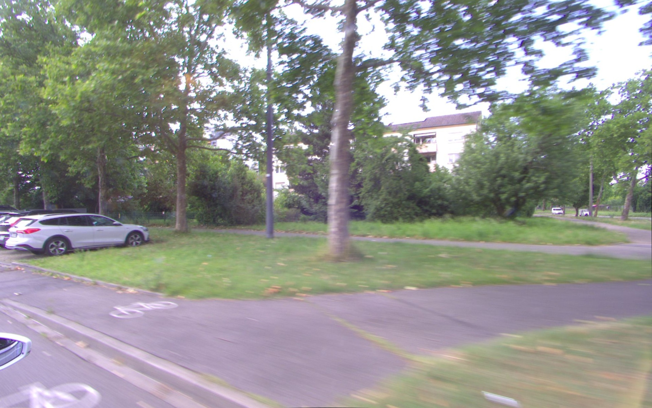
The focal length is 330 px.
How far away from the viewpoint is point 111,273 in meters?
7.45

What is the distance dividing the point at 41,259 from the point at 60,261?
1.48m

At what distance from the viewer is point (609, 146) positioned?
39903mm

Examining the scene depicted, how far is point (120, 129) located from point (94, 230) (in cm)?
636

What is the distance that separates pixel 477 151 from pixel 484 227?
986 cm

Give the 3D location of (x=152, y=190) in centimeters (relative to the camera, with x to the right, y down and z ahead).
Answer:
(-2322, -254, 4453)

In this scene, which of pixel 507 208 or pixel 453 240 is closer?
pixel 453 240

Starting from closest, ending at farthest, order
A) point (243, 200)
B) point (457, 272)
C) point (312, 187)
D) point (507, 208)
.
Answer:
point (457, 272), point (507, 208), point (243, 200), point (312, 187)

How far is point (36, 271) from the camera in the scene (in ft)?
28.9

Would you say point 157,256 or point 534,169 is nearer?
point 157,256

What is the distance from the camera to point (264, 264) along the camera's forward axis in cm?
779

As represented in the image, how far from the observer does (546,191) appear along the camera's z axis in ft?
64.0

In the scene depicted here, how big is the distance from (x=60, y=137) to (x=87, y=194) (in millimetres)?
28692

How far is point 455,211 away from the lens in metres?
27.6

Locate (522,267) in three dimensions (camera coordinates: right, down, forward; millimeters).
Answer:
(4678, 1322, 7962)

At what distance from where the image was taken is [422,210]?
24.3m

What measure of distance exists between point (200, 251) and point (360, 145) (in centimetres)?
669

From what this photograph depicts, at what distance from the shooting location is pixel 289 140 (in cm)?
1954

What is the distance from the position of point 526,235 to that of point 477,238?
211 cm

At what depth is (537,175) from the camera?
19284 millimetres

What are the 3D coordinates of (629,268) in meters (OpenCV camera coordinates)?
(6.86, 1.28, 7.54)

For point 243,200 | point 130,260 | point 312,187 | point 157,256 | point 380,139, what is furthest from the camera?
point 312,187

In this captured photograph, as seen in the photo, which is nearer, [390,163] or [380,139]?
[380,139]
